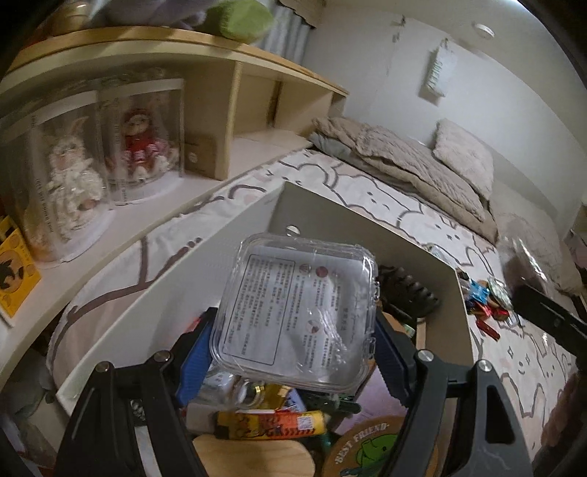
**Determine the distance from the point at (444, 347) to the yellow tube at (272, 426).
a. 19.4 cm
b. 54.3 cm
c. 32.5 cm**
a.

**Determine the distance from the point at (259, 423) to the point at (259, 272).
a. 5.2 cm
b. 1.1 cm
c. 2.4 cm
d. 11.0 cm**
d.

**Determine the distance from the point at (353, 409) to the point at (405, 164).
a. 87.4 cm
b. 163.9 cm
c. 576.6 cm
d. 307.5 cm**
a.

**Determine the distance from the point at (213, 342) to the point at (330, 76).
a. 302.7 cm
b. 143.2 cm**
b.

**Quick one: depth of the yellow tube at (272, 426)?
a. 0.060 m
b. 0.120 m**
b.

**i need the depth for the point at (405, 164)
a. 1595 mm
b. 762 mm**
b.

